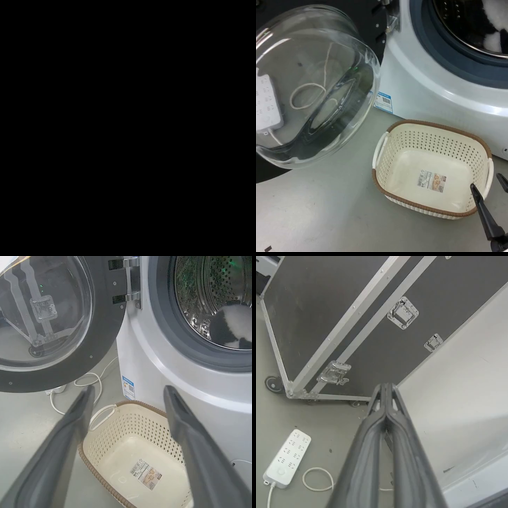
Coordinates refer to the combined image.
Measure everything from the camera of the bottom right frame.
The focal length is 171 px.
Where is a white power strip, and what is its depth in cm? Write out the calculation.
Position in the image: (287, 458)
Opposite edges: (273, 482), (305, 434)
Size in the image = sqrt((305 - 273)**2 + (482 - 434)**2) = 58 px
Real size ~ 25.1 cm
Depth = focal length * real size / size in the image = 171 * 25.1 / 58 = 74.0 cm
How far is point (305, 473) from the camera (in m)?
0.721
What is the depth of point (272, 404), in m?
0.883
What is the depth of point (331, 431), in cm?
101.7
